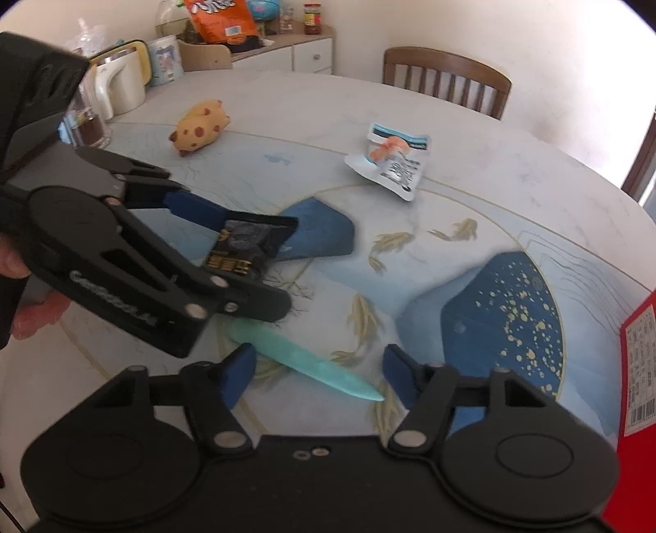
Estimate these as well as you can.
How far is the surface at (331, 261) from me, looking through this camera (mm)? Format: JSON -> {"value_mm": 213}
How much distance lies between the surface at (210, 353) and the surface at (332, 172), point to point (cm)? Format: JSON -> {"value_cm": 20.1}
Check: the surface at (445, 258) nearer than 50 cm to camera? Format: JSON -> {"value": true}
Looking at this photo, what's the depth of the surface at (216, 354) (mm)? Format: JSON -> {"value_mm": 168}
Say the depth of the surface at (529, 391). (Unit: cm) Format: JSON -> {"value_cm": 6.7}
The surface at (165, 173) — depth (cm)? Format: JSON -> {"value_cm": 18.0}
